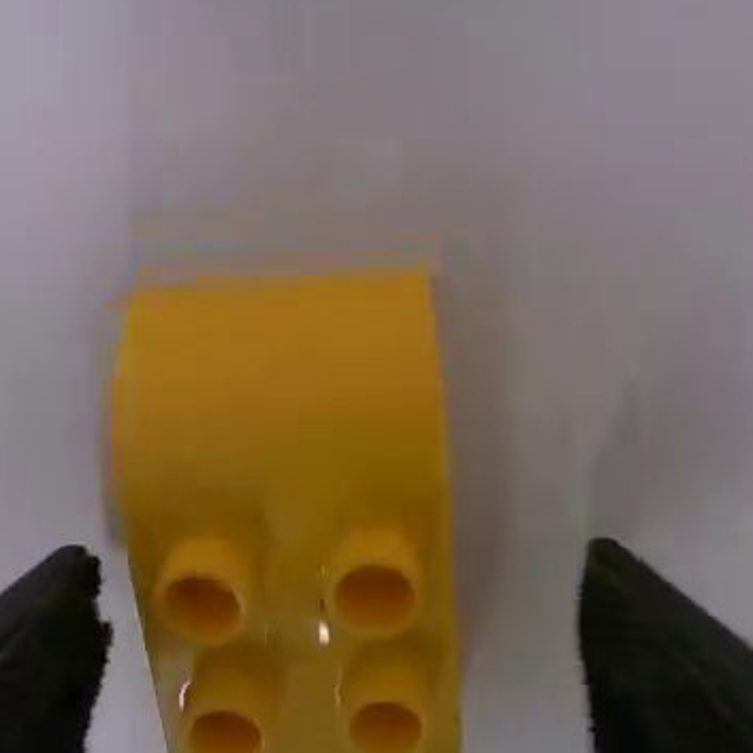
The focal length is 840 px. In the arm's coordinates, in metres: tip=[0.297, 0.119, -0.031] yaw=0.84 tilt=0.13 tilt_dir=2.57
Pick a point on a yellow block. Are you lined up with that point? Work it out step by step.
Yellow block: at (286, 427)
Spot straight below the gripper: (341, 591)
Offset right in the picture ~ -0.005 m
Offset up in the picture ~ 0.028 m
Picture right, in the arm's axes = (cos(yaw), sin(yaw)) = (cos(0.84), sin(0.84)) = (0.667, 0.745)
Picture up, in the arm's axes = (-sin(yaw), cos(yaw)) = (-0.745, 0.667)
Move = offset right * picture right + offset up * picture up = -0.005 * (0.667, 0.745) + 0.028 * (-0.745, 0.667) = (-0.024, 0.015) m
New position = tip + move = (0.297, 0.119) + (-0.024, 0.015) = (0.273, 0.134) m
Distance to move = sqrt((-0.024)**2 + 0.015**2) = 0.028 m
Lined up (within 0.02 m)? 0.028 >= 0.02, so no
